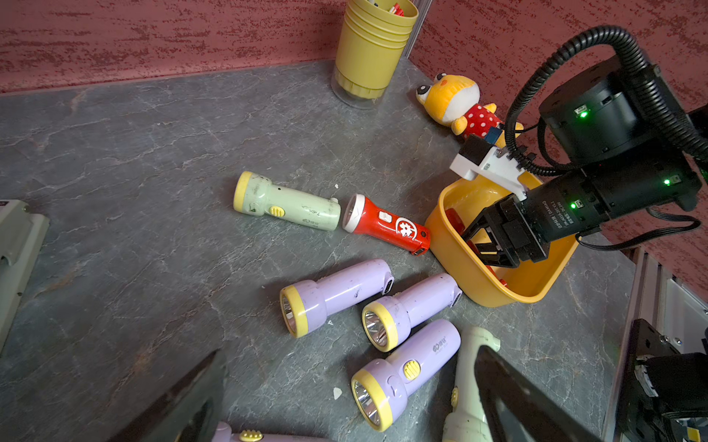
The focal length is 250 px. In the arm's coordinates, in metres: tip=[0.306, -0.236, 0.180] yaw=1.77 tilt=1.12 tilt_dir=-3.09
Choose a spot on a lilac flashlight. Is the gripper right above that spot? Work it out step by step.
Lilac flashlight: pixel (387, 381)
Spot straight below the gripper: (298, 391)
Offset right in the picture ≈ 0.068 m
Offset up in the picture ≈ 0.005 m
Picture right, in the arm's axes = (cos(yaw), sin(yaw)) = (cos(1.77), sin(1.77)) = (-0.198, 0.980)
Picture up, in the arm's axes = (-sin(yaw), cos(yaw)) = (-0.980, -0.198)
Move = offset right * picture right + offset up * picture up = 0.068 * (-0.198, 0.980) + 0.005 * (-0.980, -0.198) = (-0.018, 0.066) m
Goal = tip + move = (0.306, -0.236) + (-0.018, 0.066) = (0.288, -0.170) m
Length of the move = sqrt((-0.018)^2 + 0.066^2) = 0.068 m
Lined up (within 0.02 m)? 0.068 >= 0.02, so no
